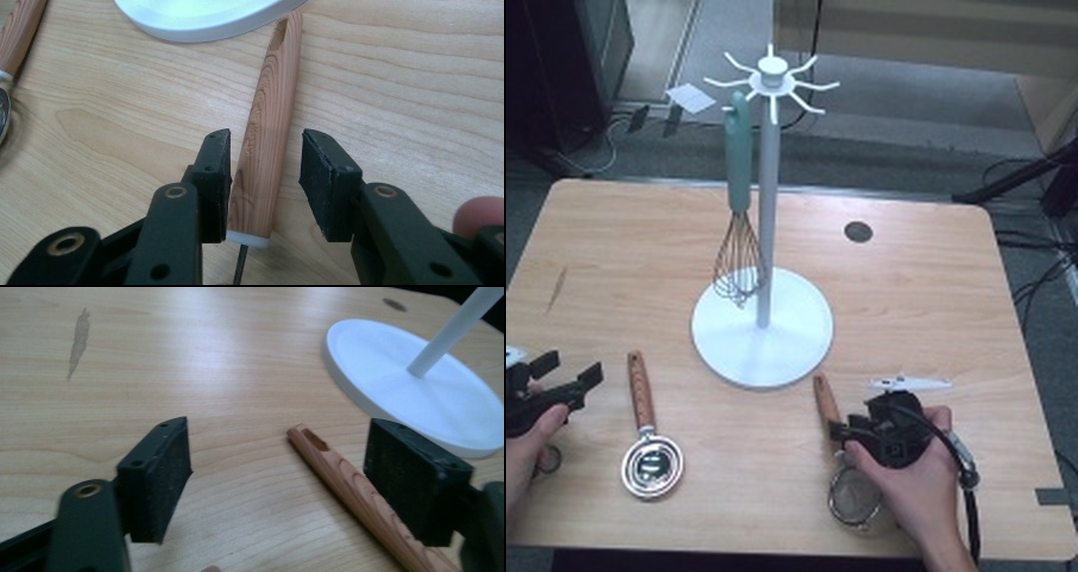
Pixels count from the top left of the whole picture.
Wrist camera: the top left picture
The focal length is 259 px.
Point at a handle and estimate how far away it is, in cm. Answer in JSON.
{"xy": [268, 142], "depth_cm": 12.0}
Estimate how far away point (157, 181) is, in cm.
15.4
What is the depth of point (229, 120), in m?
0.150
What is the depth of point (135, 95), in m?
0.178
